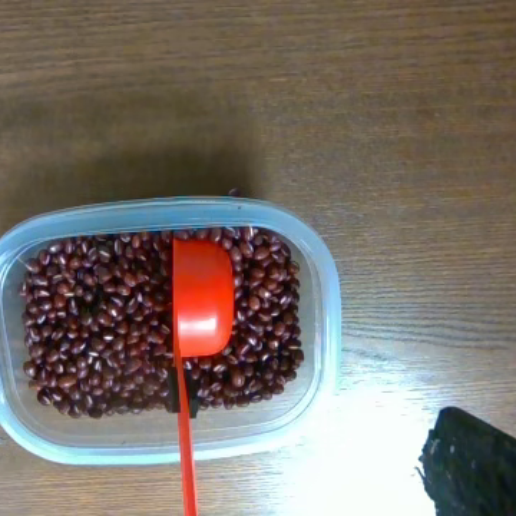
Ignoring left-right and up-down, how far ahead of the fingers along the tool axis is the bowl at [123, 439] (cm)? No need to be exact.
~10 cm
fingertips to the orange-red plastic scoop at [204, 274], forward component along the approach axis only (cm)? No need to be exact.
~11 cm
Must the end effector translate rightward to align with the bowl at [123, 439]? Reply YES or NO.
NO
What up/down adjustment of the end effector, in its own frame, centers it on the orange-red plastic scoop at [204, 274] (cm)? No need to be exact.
down by 2 cm
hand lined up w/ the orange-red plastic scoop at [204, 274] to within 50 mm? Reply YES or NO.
YES
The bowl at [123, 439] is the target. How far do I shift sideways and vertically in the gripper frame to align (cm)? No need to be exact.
left by 4 cm / down by 10 cm
